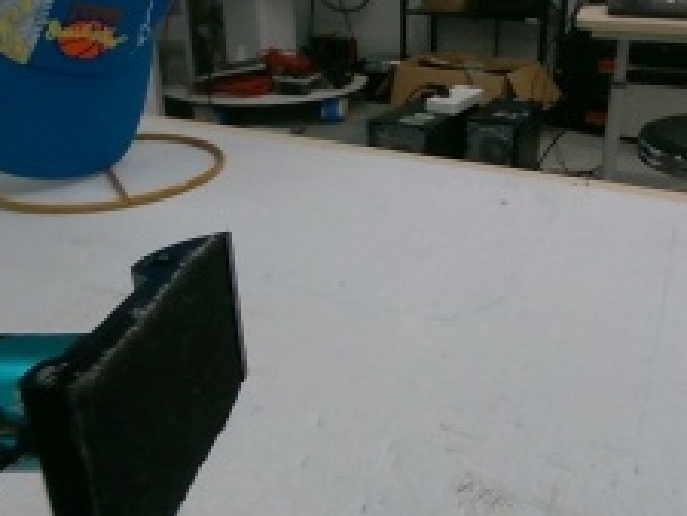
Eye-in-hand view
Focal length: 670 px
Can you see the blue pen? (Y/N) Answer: N
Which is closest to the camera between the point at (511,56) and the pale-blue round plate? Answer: This image doesn't seem to have a pale-blue round plate in it.
Locate the cap with one point. Answer: (38,4)
The point at (645,355) — depth in inches? Answer: The point at (645,355) sits about 10.3 in away.
What's the additional depth of the point at (502,154) compared with the point at (380,316) in inches? Answer: Approximately 56.4 in.
